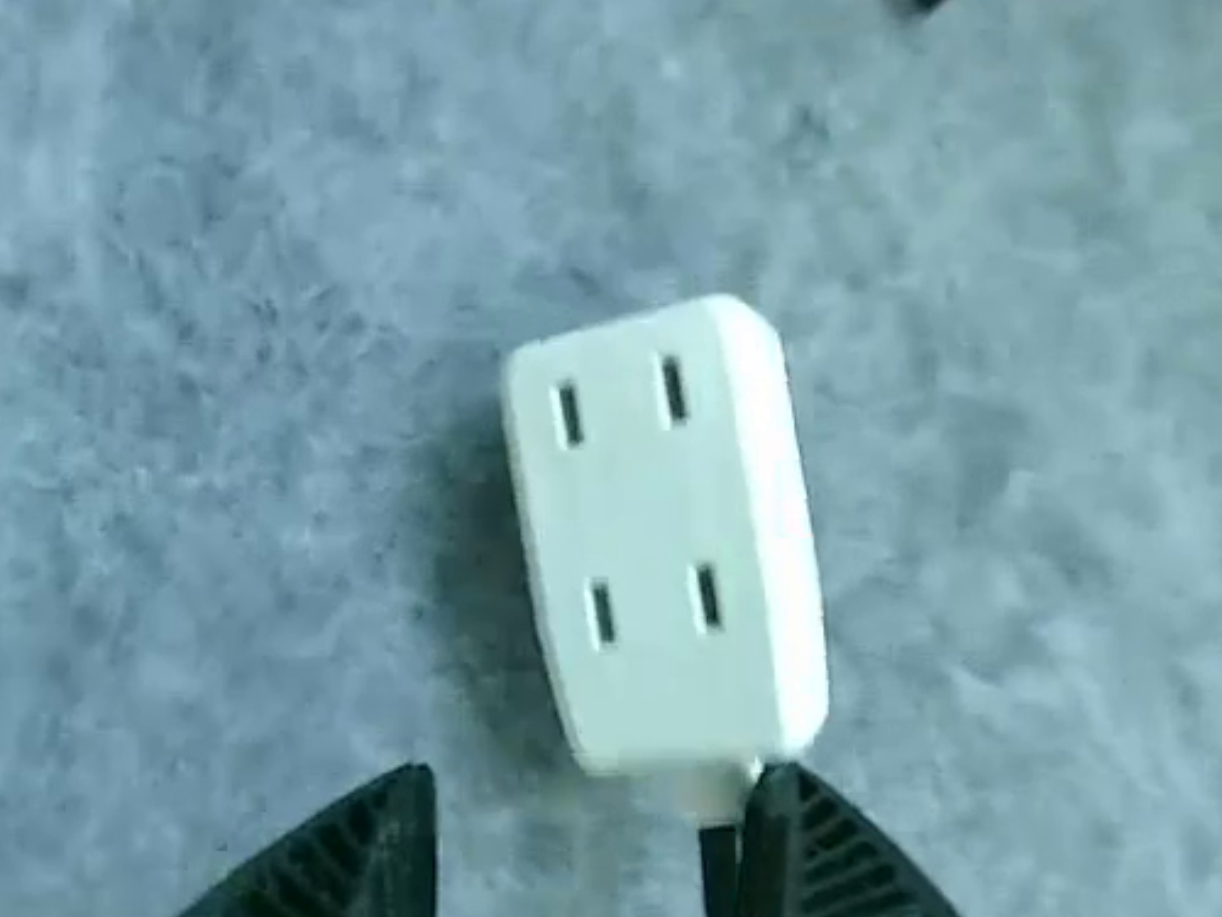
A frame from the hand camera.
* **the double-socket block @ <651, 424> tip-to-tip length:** 4.9 cm
